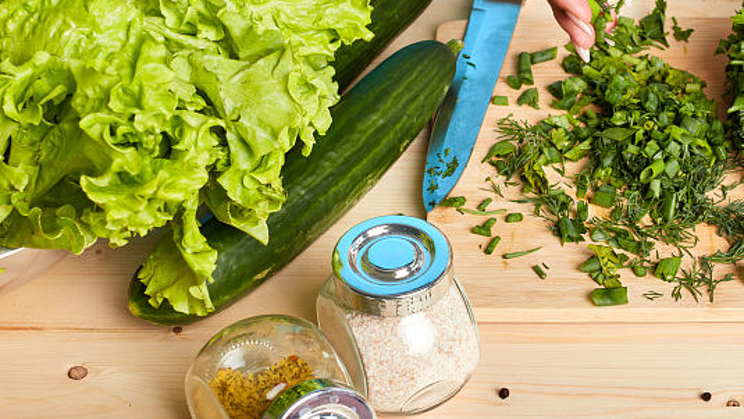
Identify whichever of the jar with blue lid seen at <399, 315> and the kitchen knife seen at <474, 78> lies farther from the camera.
the kitchen knife

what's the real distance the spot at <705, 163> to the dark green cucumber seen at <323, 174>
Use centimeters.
18.8 cm

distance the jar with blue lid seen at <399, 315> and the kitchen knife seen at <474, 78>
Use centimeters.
19.9 cm

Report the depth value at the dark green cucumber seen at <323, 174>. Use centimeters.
66.3 cm

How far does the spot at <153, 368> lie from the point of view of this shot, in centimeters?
64.2 cm

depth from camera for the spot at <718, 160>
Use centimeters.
71.4 cm

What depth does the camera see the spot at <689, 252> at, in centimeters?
68.6 cm

